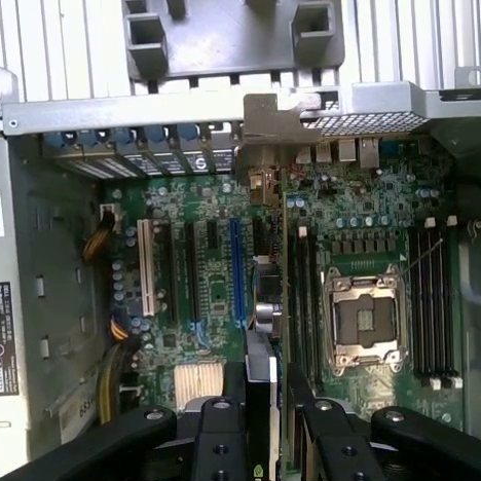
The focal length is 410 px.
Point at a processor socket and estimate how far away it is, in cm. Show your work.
Position in the image: (365, 305)
Edges: (362, 277), (367, 363)
Apparent size = √((367 - 362)² + (363 - 277)²) = 86 px
Actual size ≈ 8.0 cm
Depth = focal length · actual size / apparent size = 410 · 8.0 / 86 = 38.1 cm
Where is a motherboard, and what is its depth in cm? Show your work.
Position in the image: (363, 235)
Edges: (111, 298), (457, 283)
Apparent size = √((457 - 111)² + (298 - 283)²) = 346 px
Actual size ≈ 31.9 cm
Depth = focal length · actual size / apparent size = 410 · 31.9 / 346 = 37.8 cm
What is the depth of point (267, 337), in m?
0.170
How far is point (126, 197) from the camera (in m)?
0.367
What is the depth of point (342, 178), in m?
0.369
